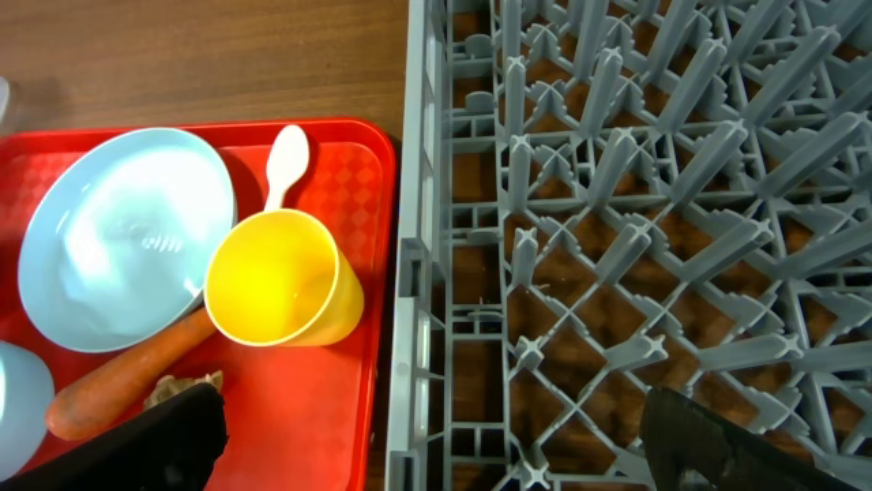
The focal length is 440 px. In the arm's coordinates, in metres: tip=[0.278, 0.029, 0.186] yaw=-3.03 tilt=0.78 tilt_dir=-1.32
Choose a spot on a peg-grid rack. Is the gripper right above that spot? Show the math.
Peg-grid rack: pixel (615, 205)
Spot straight below the gripper: (475, 405)
Gap right in the picture ≈ 0.097 m
Gap up in the picture ≈ 0.125 m
Picture right, in the arm's axes = (cos(yaw), sin(yaw)) = (cos(-3.03), sin(-3.03)) = (-0.994, -0.111)
Picture up, in the arm's axes = (-sin(yaw), cos(yaw)) = (0.111, -0.994)
Move = gap right × picture right + gap up × picture up = 0.097 × (-0.994, -0.111) + 0.125 × (0.111, -0.994) = (-0.083, -0.135) m
Goal = tip + move = (0.278, 0.029) + (-0.083, -0.135) = (0.195, -0.106) m
Length of the move = √((-0.083)² + (-0.135)²) = 0.158 m
Lined up (within 0.02 m)? 0.158 ≥ 0.02, so no
